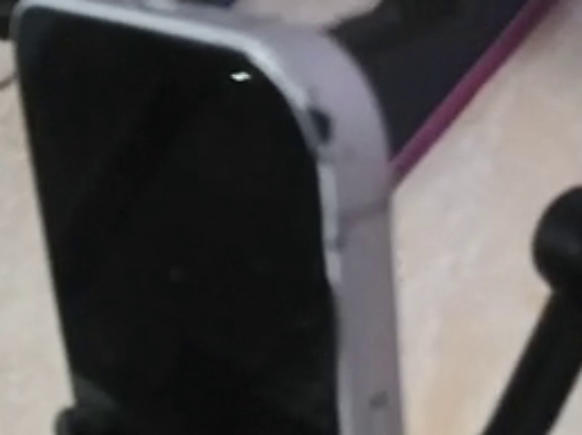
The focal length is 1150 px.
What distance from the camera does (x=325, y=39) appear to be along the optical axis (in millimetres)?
102

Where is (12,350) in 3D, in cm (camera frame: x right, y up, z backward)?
(-13.1, -6.2, -53.1)

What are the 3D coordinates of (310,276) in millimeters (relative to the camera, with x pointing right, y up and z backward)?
(2, -5, -105)

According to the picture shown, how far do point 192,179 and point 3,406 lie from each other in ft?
1.39

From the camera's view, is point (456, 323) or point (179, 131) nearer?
point (179, 131)

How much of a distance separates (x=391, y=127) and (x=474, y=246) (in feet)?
0.21

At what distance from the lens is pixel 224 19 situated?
4.28 inches

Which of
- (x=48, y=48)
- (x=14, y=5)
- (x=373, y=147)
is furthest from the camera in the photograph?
(x=14, y=5)

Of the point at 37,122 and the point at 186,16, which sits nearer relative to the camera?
the point at 186,16

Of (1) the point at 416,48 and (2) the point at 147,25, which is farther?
(1) the point at 416,48

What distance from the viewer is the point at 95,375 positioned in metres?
0.16

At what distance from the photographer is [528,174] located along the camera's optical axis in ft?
1.26

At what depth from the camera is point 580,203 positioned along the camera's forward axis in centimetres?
16.8

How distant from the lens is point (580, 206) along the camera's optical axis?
16.8cm

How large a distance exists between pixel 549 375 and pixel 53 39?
3.46 inches

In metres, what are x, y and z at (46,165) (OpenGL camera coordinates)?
(-0.033, 0.007, -0.151)

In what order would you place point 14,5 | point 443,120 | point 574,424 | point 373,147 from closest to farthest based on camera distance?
1. point 373,147
2. point 14,5
3. point 574,424
4. point 443,120

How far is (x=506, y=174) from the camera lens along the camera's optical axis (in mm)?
390

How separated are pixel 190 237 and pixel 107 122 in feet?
0.06

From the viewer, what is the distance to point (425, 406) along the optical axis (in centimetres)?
36.4

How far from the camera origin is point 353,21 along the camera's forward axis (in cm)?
26.2

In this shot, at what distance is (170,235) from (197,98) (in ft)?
0.07

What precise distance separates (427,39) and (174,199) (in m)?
0.32
